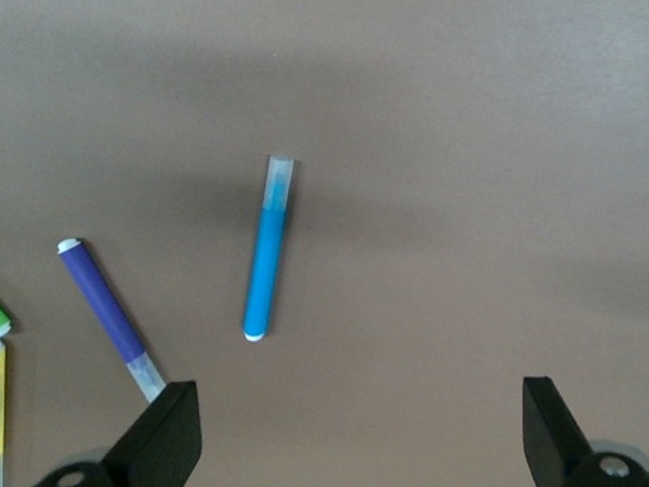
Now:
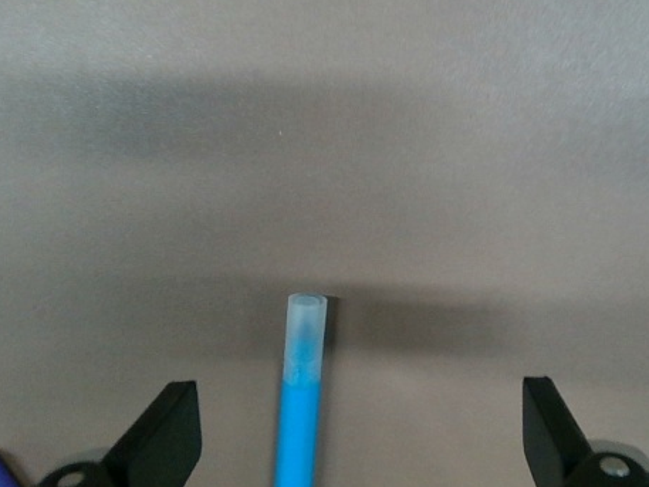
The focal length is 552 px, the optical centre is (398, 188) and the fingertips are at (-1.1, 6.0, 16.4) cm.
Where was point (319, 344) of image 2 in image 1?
[286, 187]
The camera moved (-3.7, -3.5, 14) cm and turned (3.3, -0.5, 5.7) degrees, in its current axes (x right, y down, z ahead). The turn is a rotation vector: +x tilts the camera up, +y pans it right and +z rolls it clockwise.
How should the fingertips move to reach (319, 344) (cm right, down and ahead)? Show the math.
Match in image 1: (286, 187)
Lens distortion: small
With the camera's turn undone = (286, 187) rotated by (-3.3, 0.5, -5.7) degrees = (293, 230)
Disparity in y = 230 - 344 = -114 px
Pixels from centre = 230 - 188 = 42 px
Depth = (focal length * move down - pixels from centre * move ahead) / disparity = (552 * (-3.5) - 42 * 14) / (-114) = (-1932 - 588) / (-114) = -2520 / (-114) = 22.1 cm
Right of the camera = (x - centre x) * depth / focal length = (319 - 398) * 22.1 / 552 = -3.2 cm
Down from the camera = (y - centre y) * depth / focal length = (344 - 188) * 22.1 / 552 = 6.2 cm
Offset = (right, down, depth) - fingertips = (-3.2, 6.2, 22.1) - (-1.1, 6.0, 16.4) = (-2.1, 0.2, 5.7) cm
Between the fingers? no
